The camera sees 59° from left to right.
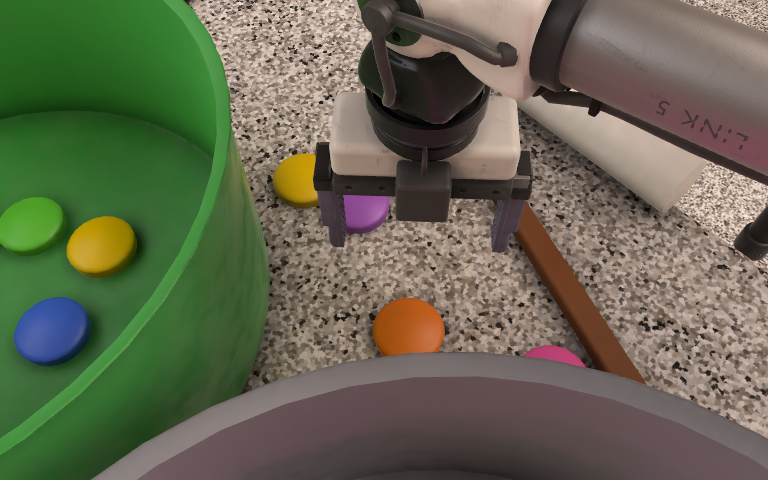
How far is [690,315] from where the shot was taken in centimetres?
63.3

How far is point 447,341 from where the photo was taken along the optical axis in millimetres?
621

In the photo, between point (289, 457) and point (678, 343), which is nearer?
point (289, 457)

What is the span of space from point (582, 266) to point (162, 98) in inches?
18.15

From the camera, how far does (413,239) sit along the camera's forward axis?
2.233ft

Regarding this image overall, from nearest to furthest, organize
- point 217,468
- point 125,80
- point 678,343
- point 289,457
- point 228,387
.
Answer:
point 217,468
point 289,457
point 228,387
point 678,343
point 125,80

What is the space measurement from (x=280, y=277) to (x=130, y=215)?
0.175 meters

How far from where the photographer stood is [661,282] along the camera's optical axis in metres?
0.652

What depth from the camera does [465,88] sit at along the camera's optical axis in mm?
346

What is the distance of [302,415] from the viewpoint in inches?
15.27

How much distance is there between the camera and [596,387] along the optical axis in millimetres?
367

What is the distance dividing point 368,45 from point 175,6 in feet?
0.888

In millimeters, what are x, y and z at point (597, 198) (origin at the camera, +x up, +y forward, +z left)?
(43, 705, -223)

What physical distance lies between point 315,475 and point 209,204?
0.720 feet

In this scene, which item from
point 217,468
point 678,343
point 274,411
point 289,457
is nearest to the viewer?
point 274,411

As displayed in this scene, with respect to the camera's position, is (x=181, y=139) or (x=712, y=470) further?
(x=181, y=139)

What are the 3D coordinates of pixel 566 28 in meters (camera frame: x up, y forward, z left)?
(0.082, 0.262, -0.071)

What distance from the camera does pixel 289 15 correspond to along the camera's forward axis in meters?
0.863

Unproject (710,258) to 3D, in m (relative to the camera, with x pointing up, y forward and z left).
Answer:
(-0.018, 0.665, -0.322)

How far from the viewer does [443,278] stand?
2.154 ft

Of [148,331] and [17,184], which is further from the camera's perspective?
[17,184]

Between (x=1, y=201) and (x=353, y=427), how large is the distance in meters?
0.494

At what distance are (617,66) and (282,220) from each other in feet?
1.572
